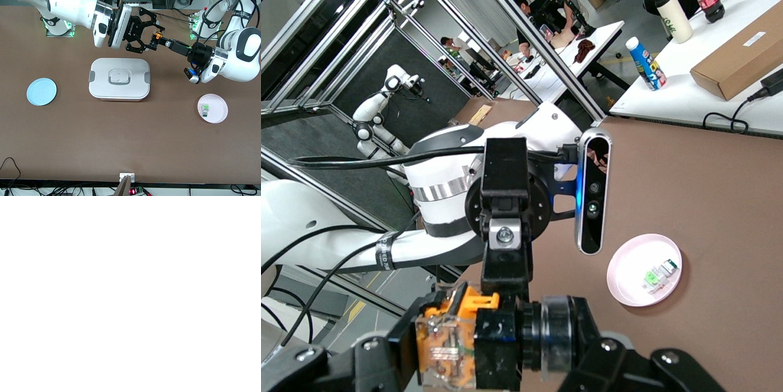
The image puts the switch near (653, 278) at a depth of 677 millimeters.
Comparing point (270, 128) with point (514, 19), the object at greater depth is point (270, 128).
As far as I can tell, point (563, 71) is 1172 millimeters from the camera.
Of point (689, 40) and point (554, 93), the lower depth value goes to point (689, 40).
